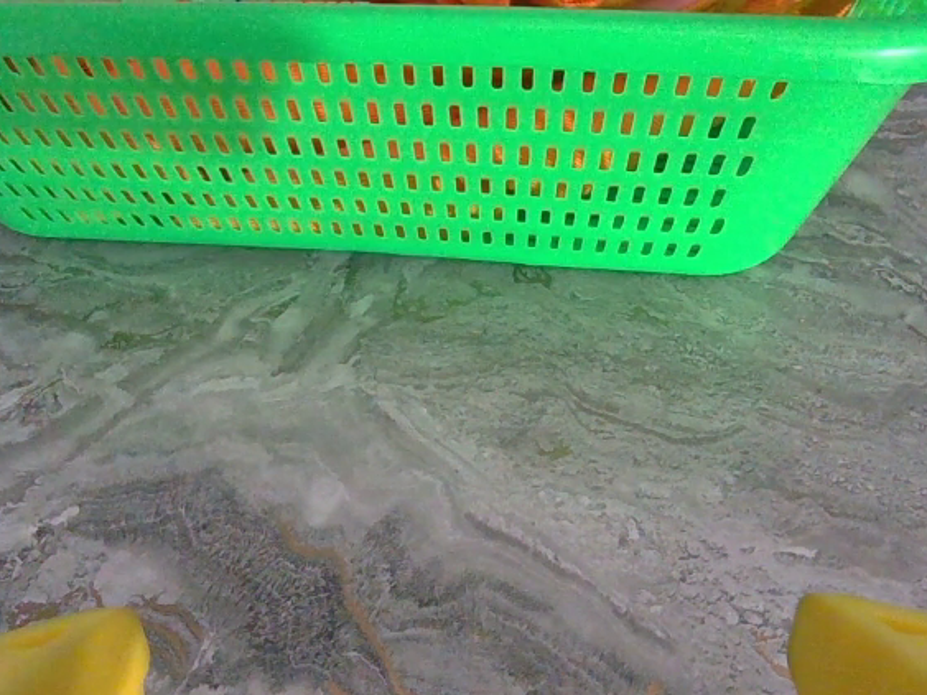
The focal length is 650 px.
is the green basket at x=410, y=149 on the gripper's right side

No.

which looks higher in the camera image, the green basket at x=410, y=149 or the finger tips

The green basket at x=410, y=149.

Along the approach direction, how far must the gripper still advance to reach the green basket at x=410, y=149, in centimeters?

Around 12.2 cm.

